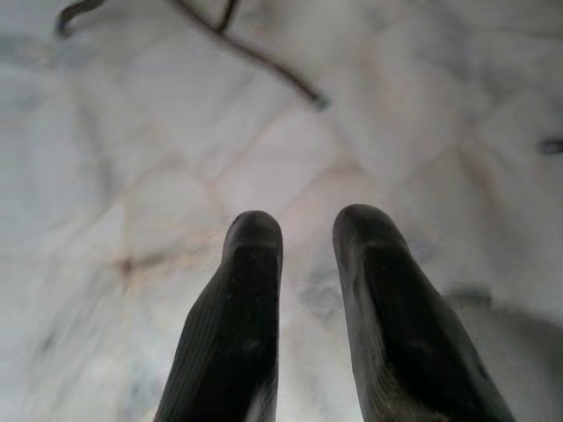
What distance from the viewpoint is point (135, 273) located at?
70.6cm

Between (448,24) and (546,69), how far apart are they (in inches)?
9.42

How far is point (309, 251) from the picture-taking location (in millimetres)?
666

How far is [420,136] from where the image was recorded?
0.78 meters

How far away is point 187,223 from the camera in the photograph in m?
0.72

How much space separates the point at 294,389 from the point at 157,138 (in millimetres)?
578

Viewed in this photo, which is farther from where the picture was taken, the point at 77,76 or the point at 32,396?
the point at 77,76

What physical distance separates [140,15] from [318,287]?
2.492 feet

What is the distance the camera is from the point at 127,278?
0.71 m

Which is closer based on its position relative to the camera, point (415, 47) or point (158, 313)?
point (158, 313)

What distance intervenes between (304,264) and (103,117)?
567mm

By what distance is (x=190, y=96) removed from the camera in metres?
0.80

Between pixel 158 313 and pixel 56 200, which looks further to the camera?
pixel 56 200

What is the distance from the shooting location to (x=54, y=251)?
2.518 ft

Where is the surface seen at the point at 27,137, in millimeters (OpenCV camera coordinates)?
(-589, -172, 838)

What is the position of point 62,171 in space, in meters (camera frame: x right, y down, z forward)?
(-0.493, -0.089, 0.812)

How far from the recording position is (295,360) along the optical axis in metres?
0.64

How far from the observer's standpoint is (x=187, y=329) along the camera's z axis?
0.07 m

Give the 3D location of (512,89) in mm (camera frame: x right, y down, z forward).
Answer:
(517, -273, 797)

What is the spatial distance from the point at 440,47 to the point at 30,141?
0.96m

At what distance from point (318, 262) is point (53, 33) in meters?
0.85
